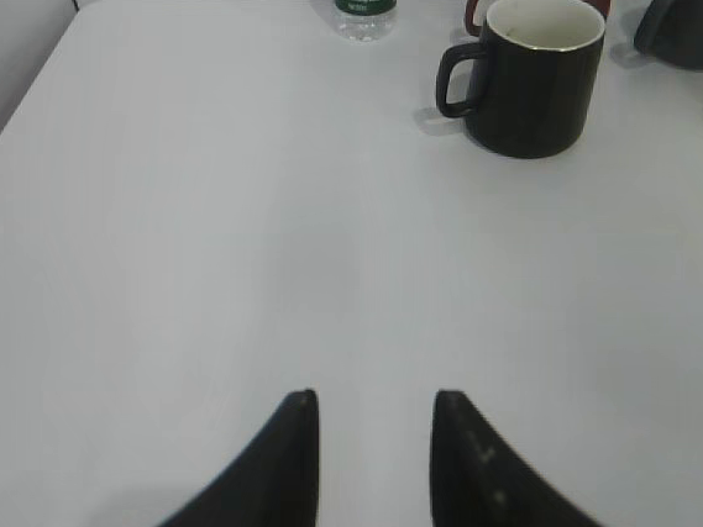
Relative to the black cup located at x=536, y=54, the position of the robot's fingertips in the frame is lower.
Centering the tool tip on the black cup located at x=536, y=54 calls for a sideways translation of 11 centimeters to the right.
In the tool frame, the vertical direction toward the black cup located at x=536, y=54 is up.
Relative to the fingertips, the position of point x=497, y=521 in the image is lower.
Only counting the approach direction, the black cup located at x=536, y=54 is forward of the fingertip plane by 32 centimeters.
